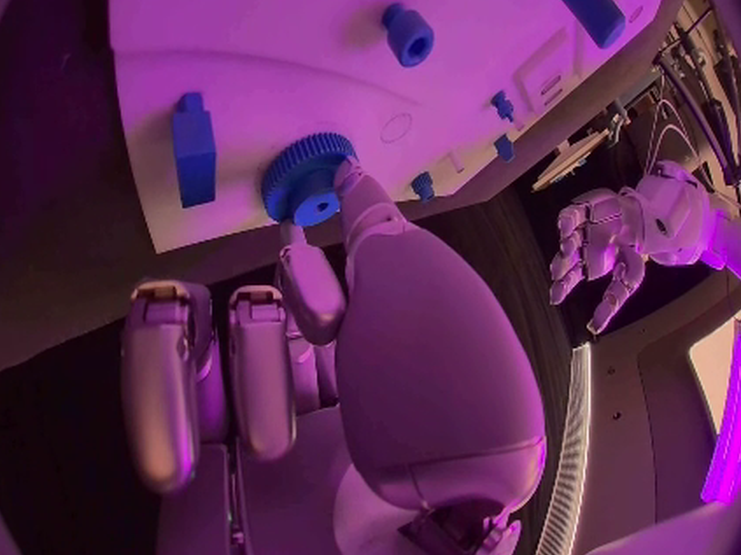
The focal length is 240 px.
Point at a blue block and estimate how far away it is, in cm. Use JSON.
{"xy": [195, 151], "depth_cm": 5.5}
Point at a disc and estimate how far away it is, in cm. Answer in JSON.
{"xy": [307, 179], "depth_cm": 11.8}
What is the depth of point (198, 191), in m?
0.066
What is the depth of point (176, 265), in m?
0.149
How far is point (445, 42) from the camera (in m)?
0.085
